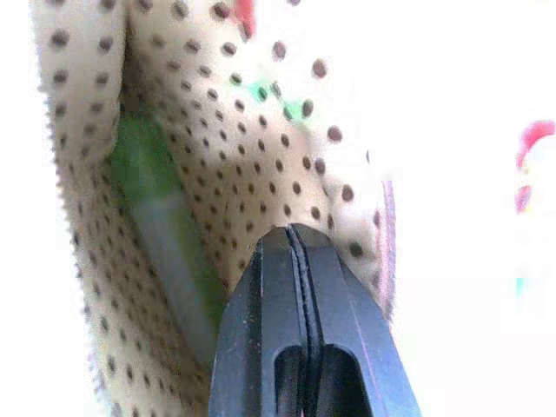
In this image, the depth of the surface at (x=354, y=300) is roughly 6.8 centimeters.
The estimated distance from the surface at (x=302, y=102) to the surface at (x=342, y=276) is 3.9 centimeters.
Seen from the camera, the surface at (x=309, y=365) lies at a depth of 6.1 centimeters.
